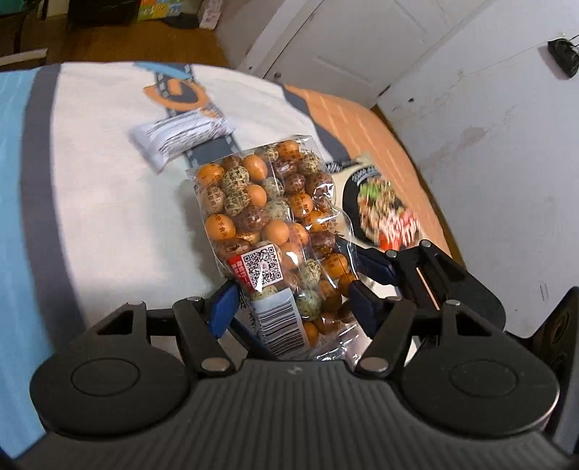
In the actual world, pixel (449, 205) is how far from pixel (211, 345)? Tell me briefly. Around 1651 millimetres, point to point.
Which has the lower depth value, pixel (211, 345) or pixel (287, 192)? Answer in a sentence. It looks like pixel (211, 345) is nearer.
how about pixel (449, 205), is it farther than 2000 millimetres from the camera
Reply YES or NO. NO
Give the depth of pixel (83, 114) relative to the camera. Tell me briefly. Roughly 182 millimetres from the viewpoint.
